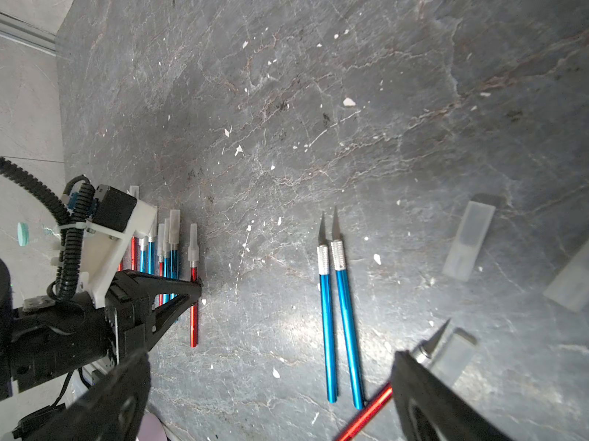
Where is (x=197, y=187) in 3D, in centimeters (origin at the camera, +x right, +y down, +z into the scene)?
(-11.4, -3.6, 28.0)

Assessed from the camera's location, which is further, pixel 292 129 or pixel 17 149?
pixel 17 149

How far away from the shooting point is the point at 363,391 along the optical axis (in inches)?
7.47

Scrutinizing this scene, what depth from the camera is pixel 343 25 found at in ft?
0.591

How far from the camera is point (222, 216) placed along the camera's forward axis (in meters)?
0.260

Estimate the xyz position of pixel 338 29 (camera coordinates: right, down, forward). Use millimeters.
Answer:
(31, -129, 182)

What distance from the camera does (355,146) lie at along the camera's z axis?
181 mm

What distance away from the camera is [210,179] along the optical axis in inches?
10.47

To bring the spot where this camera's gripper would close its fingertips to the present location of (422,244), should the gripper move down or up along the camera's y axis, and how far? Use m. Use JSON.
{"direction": "up", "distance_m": 0.037}

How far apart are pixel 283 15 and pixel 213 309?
0.277m

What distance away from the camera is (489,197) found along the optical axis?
145 millimetres

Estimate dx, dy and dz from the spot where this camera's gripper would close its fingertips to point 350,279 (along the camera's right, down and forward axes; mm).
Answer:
(49, -9, 95)

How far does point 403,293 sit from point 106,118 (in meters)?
0.503

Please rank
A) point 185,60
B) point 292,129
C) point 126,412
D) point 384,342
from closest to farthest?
point 126,412 → point 384,342 → point 292,129 → point 185,60

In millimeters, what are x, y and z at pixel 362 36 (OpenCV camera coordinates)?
(46, -117, 174)

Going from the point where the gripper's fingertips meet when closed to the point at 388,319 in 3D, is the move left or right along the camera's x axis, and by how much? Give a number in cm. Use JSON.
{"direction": "right", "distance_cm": 7.2}

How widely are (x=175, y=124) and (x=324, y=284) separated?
0.254 meters

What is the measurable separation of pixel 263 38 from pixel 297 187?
129mm

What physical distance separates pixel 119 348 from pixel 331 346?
0.544 feet

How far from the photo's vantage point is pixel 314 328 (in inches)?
8.22

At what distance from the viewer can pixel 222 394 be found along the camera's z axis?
0.907ft

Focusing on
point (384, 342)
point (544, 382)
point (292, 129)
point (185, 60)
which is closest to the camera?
point (544, 382)

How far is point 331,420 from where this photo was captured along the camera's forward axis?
0.675 ft

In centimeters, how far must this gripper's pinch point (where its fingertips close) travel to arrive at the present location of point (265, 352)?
16.1

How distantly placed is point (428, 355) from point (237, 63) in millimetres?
271

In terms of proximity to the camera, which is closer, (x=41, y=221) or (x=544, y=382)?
(x=544, y=382)

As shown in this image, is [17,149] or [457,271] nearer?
[457,271]
